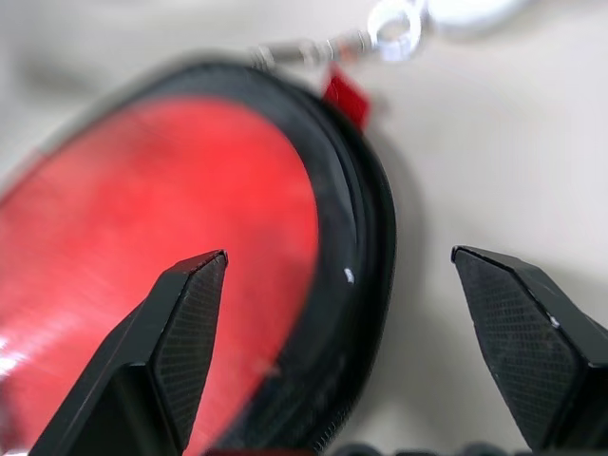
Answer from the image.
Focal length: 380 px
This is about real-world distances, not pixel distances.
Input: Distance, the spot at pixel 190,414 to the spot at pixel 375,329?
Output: 6.2 cm
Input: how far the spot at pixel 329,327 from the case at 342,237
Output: 2.9 cm
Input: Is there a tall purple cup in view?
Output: Nope
